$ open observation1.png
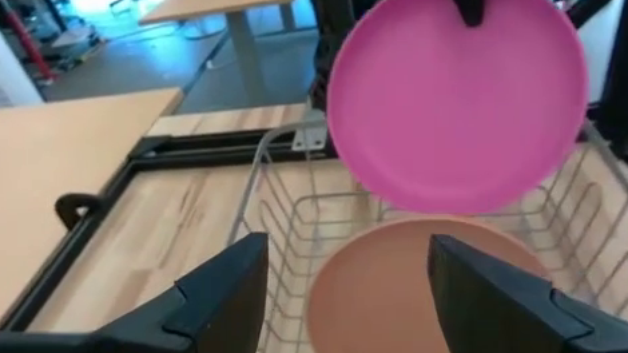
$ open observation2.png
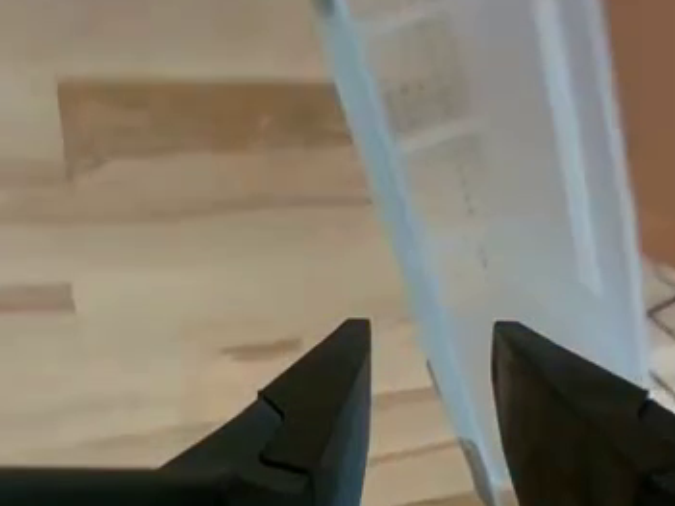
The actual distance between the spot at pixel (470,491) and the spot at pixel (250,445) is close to 398 millimetres.
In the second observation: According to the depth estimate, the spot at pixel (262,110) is 287 millimetres from the camera.
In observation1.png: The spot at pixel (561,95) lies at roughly 313 millimetres from the camera.
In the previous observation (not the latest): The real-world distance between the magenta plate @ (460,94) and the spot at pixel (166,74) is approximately 3228 millimetres.
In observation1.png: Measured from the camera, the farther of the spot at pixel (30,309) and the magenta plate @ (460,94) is the spot at pixel (30,309).
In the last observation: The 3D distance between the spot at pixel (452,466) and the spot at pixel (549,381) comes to 359 millimetres.
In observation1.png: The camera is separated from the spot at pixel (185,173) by 711 millimetres.
